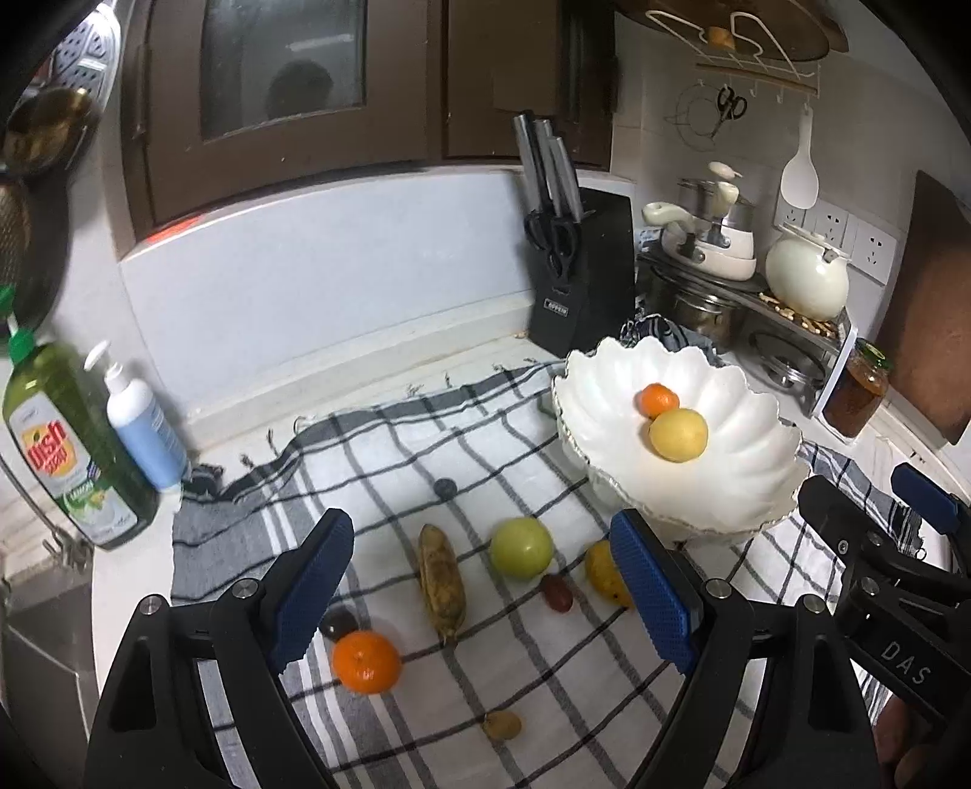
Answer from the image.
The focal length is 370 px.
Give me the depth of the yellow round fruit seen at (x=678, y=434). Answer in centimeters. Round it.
~33 centimeters
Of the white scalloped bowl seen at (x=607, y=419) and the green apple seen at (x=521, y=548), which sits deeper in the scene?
the white scalloped bowl
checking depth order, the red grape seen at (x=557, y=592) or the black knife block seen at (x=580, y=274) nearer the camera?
the red grape
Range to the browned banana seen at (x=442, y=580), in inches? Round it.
~10 inches
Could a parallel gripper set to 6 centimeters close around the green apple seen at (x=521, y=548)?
yes
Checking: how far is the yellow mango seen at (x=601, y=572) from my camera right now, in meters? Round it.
~0.25 meters
